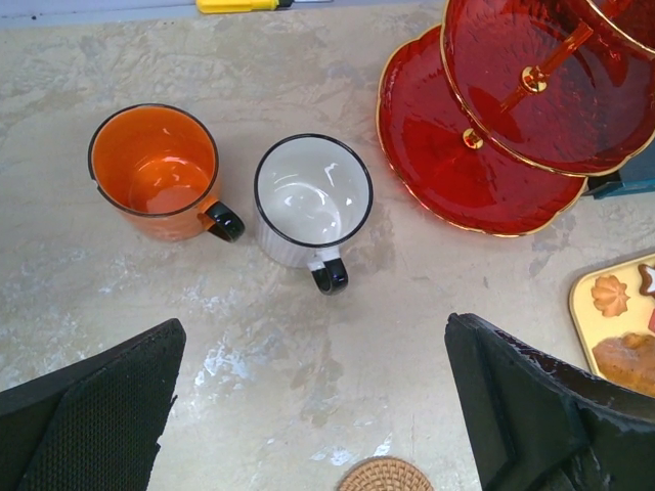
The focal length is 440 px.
Operator: If the white mug at column 312, row 181 and the brown pastry at column 638, row 363 were accidentally swapped, on which side of the brown pastry at column 638, row 363 would the white mug at column 312, row 181 then be, left or right?
[1] left [2] right
Robot: 2
Operator: If the gripper's shell got scuffed by the orange mug at column 153, row 152, which side, right or left in the camera's view, would the scuff most likely be on?
[1] right [2] left
Robot: 2
Operator: If x runs from the photo's left edge rightward, is the white mug at column 312, row 181's x minus the brown pastry at column 638, row 363's x negative?
[1] yes [2] no
Robot: 1
